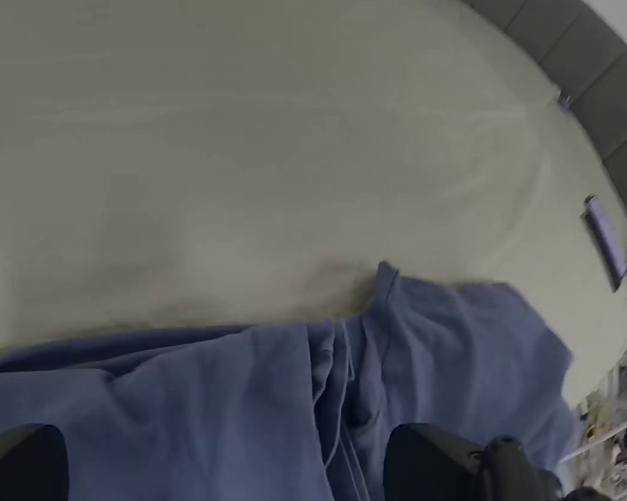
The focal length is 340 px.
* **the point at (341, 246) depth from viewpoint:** 10.6 inches
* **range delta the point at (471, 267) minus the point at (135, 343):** 7.2 inches
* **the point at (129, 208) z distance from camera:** 8.1 inches
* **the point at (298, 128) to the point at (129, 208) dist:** 7.0 inches
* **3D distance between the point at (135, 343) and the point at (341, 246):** 6.6 inches
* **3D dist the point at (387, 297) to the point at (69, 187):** 9.6 inches
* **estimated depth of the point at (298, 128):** 12.3 inches
